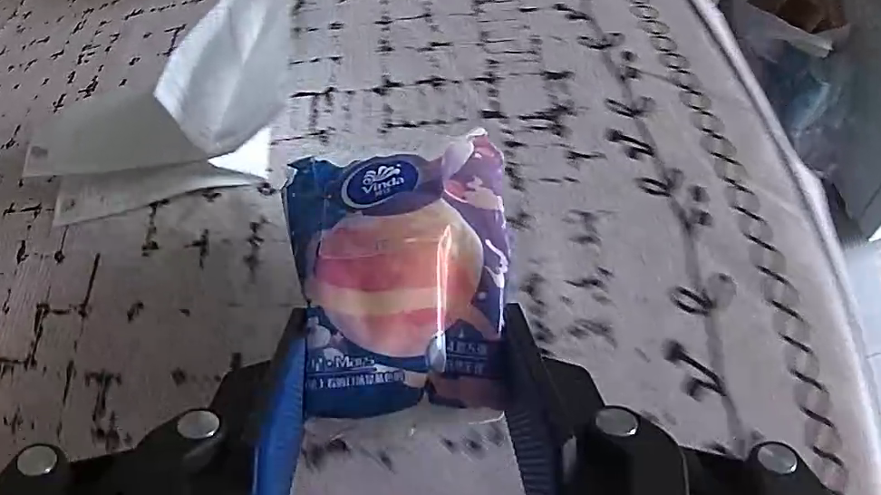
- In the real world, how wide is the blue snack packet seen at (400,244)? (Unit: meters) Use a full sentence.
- The blue snack packet seen at (400,244) measures 0.043 m across.
